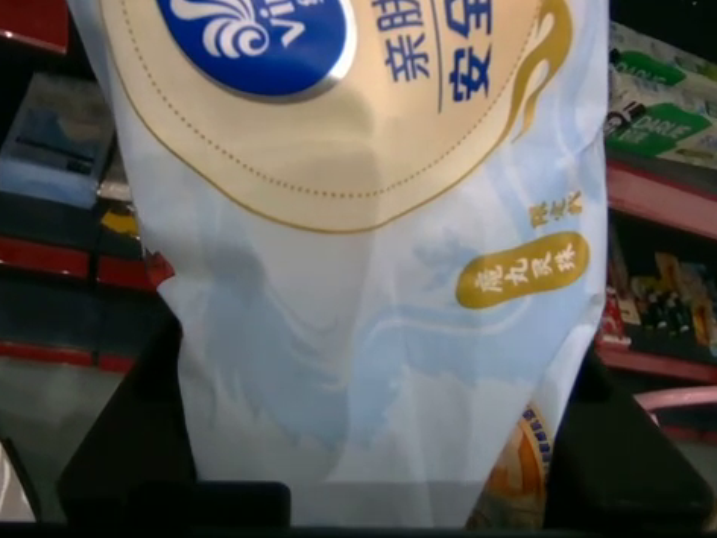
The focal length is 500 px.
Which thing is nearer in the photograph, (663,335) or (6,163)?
(6,163)

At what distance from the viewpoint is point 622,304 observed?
3.264 ft

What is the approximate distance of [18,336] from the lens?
0.893 metres

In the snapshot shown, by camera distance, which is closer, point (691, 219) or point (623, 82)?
point (623, 82)

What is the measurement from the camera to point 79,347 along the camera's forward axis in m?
0.932

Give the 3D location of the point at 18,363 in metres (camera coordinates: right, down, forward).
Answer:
(-0.681, 0.191, 0.929)

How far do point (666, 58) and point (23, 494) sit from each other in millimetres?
998

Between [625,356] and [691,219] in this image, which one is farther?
[625,356]

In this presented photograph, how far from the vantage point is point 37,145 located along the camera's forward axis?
0.607 meters

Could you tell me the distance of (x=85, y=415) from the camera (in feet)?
3.120

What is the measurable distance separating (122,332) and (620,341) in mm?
962

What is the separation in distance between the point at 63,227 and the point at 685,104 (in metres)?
0.695

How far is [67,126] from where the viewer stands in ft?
2.084

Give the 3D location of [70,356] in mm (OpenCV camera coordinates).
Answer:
(-572, 174, 932)

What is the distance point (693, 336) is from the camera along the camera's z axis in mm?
1046

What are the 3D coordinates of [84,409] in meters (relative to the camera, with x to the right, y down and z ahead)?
(-0.558, 0.286, 0.956)

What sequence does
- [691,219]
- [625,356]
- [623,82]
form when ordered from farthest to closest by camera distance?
[625,356]
[691,219]
[623,82]

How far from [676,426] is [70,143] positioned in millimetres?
1643

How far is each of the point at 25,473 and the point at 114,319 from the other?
0.318 metres

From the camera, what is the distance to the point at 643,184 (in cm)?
46.7

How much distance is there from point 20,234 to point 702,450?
6.163 ft

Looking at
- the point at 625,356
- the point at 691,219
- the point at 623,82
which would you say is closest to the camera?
the point at 623,82

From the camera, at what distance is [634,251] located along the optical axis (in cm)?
107.6
